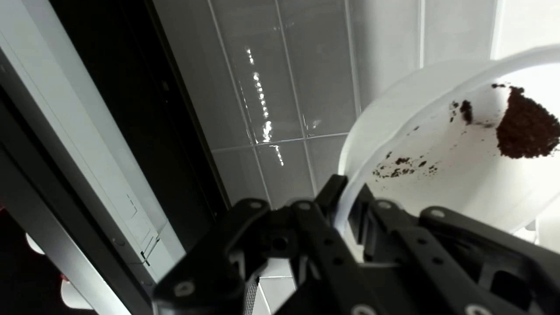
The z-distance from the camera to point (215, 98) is five hundred eighty-one millimetres.
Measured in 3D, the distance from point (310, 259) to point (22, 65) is three hundred nineteen millimetres.
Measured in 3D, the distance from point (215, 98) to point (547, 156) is four hundred ninety-four millimetres.
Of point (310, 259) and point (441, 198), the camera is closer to point (310, 259).
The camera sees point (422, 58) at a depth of five hundred seven millimetres.
